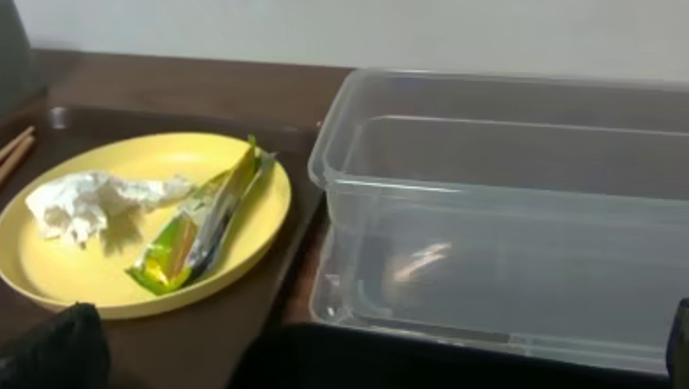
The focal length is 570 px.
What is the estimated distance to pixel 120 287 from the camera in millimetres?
347

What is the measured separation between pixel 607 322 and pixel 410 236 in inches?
4.39

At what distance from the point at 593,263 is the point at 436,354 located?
0.091 m

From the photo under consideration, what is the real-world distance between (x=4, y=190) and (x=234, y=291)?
0.218 meters

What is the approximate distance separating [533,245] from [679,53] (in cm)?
37.8

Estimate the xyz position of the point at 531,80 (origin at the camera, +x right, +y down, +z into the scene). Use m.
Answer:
(0.118, -0.072, 0.347)

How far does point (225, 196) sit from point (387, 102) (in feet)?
0.413

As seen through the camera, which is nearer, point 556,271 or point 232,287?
point 556,271

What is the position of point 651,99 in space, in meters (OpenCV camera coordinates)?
(0.187, -0.058, 0.333)

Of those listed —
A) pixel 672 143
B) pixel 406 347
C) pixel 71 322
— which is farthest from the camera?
pixel 672 143

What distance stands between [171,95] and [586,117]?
0.398 meters

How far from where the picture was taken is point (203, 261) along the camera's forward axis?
13.64 inches

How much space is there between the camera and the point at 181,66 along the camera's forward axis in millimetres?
638

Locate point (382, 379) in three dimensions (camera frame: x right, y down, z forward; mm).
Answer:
(18, 84, 270)

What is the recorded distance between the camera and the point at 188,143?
17.86 inches

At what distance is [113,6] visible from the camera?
0.642m

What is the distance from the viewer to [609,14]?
1.714 ft

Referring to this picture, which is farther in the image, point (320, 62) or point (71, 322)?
point (320, 62)

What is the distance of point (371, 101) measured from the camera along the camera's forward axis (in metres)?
0.353

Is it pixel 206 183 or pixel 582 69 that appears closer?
pixel 206 183

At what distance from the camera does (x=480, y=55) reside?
22.66 inches

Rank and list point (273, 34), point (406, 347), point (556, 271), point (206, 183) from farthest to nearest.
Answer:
point (273, 34) > point (206, 183) > point (556, 271) > point (406, 347)

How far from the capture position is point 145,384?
0.293 m
